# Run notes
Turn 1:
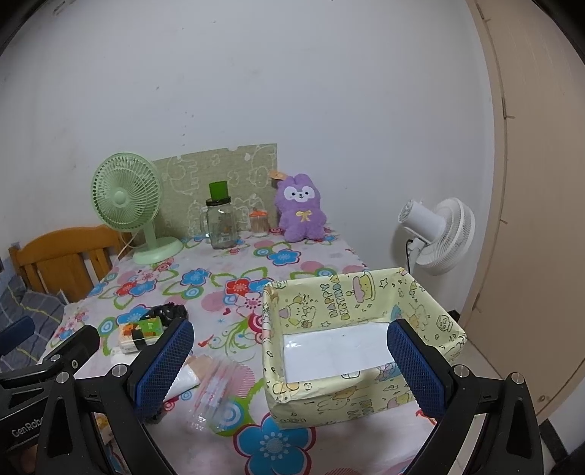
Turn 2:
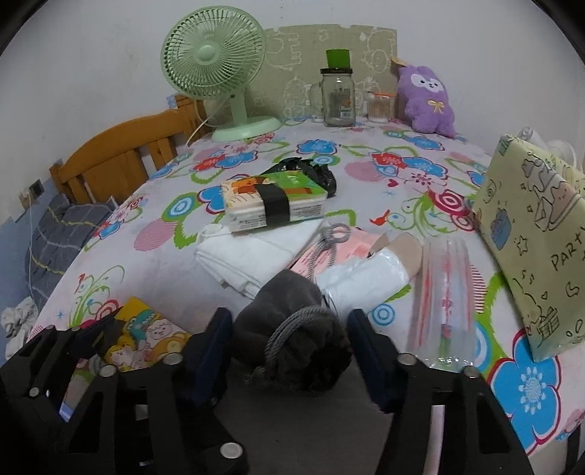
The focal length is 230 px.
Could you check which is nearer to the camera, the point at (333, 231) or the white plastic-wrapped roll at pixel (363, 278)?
The white plastic-wrapped roll at pixel (363, 278) is nearer.
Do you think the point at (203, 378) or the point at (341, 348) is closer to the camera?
The point at (203, 378) sits closer.
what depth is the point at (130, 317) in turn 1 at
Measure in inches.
Looks like 14.0 in.
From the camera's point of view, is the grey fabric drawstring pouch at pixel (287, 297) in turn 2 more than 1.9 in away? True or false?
True.
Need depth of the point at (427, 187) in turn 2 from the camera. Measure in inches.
The camera is 9.7 in from the point at (427, 187) in turn 2.
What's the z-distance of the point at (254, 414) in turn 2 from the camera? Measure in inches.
3.7 in from the camera.
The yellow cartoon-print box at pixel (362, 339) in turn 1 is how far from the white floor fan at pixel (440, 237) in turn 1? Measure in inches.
I get 22.2 in.
